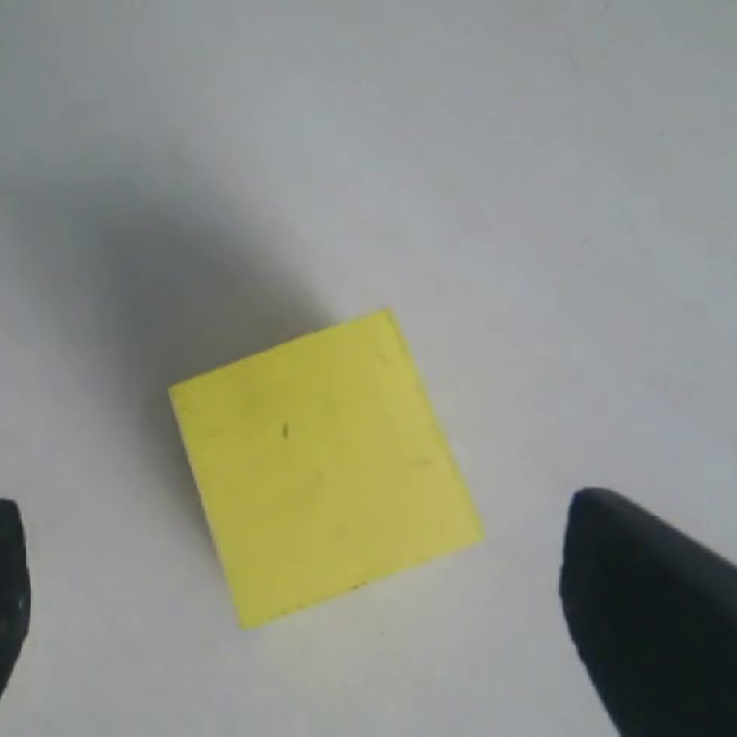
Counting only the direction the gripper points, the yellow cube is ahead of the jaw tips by 0.056 meters.
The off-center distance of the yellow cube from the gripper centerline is 0.010 meters to the right.
